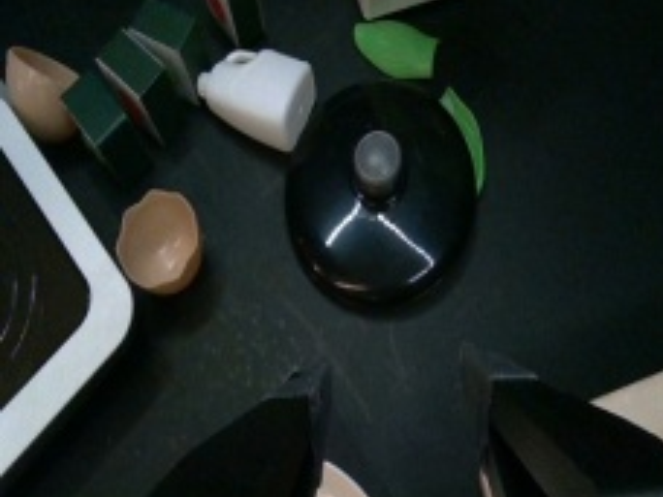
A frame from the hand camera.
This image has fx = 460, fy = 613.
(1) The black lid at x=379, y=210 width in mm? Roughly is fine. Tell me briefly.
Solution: About 98 millimetres, judging by the image.
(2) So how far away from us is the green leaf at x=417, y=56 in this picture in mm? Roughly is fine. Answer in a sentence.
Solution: That's 291 millimetres.
